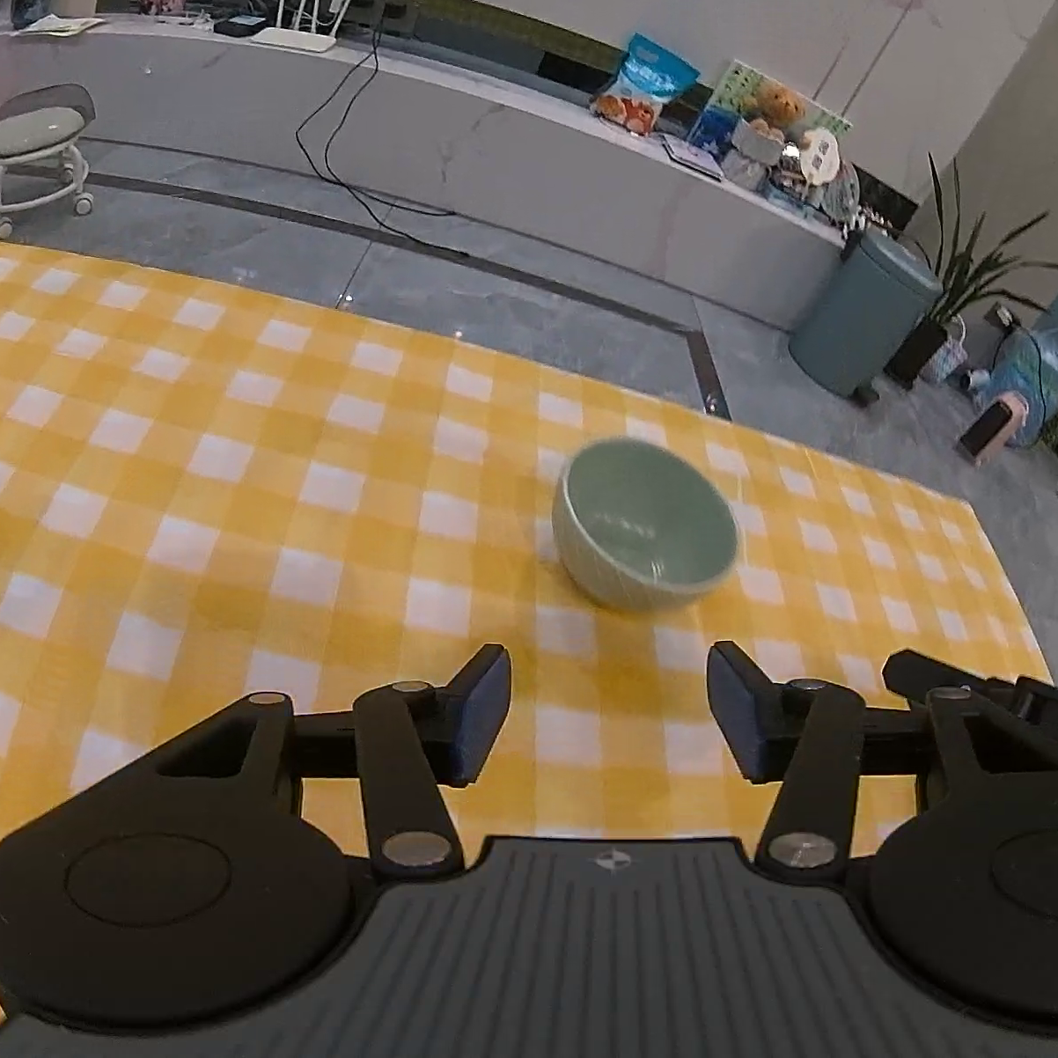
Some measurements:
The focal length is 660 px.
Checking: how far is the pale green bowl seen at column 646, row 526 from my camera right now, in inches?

Approximately 13.7 inches.

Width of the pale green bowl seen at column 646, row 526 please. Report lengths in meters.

Probably around 0.090 meters.

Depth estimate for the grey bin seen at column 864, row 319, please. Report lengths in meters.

That's 1.426 meters.

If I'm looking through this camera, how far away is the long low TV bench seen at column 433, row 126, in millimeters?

Roughly 1223 millimeters.

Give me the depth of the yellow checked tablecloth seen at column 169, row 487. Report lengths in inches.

Looks like 10.1 inches.

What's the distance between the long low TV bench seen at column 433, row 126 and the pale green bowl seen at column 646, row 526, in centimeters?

Straight line: 126.5 centimeters.

